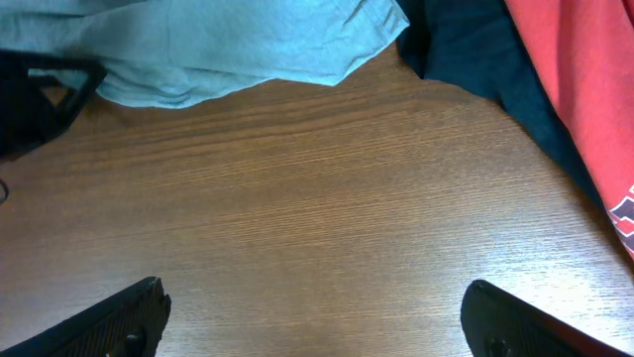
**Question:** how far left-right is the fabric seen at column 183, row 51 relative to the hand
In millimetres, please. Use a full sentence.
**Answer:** The side-to-side move that centers the gripper on the fabric seen at column 183, row 51 is 115 millimeters to the left.

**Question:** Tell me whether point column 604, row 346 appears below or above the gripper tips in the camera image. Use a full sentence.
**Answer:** In the camera image, point column 604, row 346 is below the gripper tips.

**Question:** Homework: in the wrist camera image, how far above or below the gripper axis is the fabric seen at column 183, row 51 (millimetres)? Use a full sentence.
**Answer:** The TCP, moving up or down in the tool frame to center on the fabric seen at column 183, row 51, needs to go 56 millimeters up.

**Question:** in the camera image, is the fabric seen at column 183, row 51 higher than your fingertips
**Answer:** Yes.

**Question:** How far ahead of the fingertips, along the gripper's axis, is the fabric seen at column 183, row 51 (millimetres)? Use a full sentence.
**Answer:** In the pointing direction, the distance still to close between the jaws and the fabric seen at column 183, row 51 is 226 millimeters.

